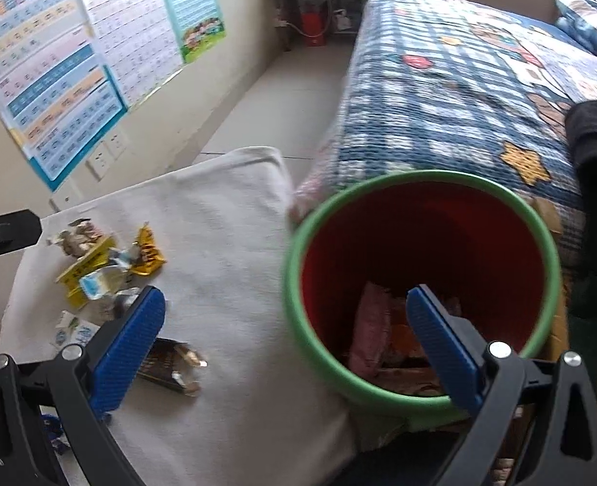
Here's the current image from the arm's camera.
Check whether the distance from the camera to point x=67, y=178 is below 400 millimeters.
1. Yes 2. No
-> 2.
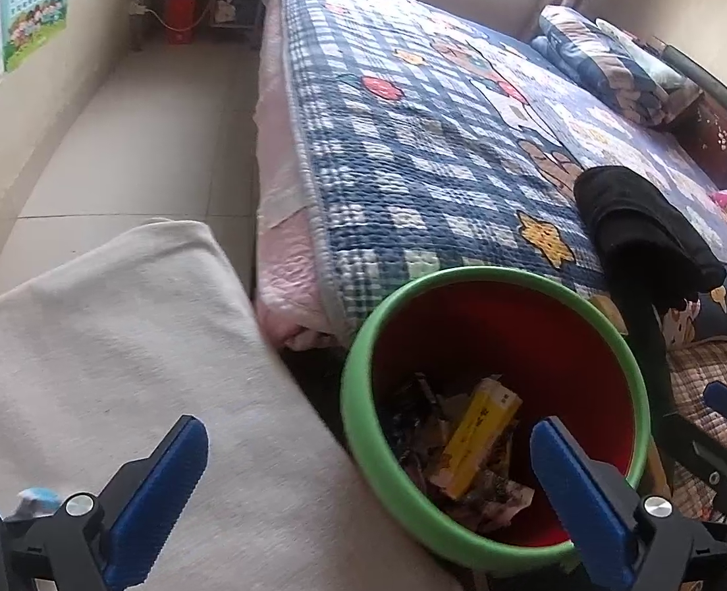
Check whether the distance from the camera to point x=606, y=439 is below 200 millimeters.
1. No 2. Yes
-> 1.
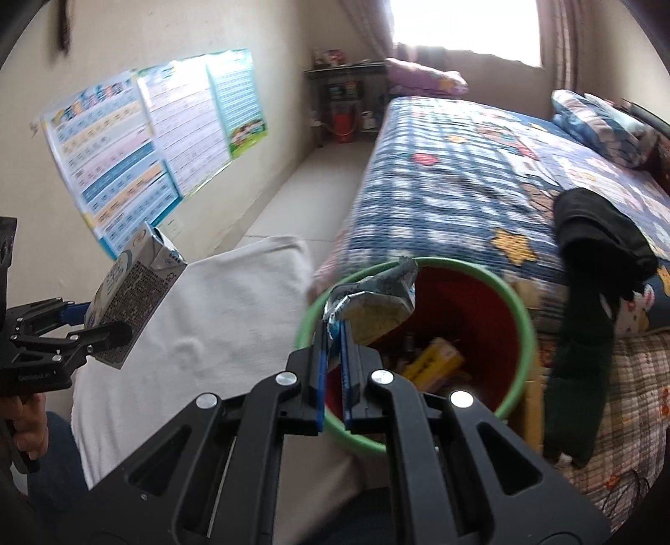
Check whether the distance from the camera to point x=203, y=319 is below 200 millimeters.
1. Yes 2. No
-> 2.
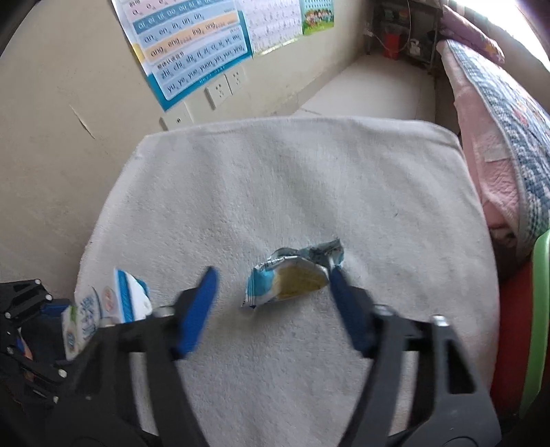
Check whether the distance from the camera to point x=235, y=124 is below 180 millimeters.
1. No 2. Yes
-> 1.
